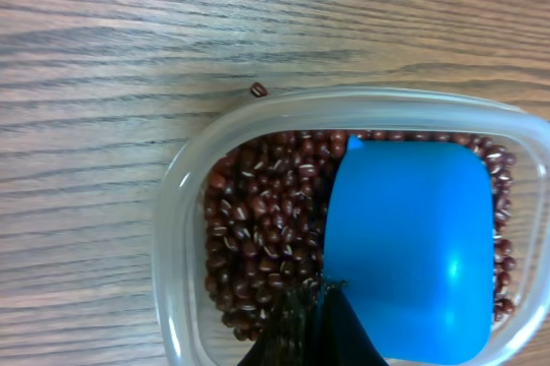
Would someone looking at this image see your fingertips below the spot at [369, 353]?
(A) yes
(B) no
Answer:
(B) no
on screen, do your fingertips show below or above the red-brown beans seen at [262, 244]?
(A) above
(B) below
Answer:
(B) below
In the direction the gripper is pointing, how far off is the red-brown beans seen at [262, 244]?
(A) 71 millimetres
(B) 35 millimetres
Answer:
(B) 35 millimetres
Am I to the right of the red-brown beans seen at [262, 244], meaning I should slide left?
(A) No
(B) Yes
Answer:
(B) Yes
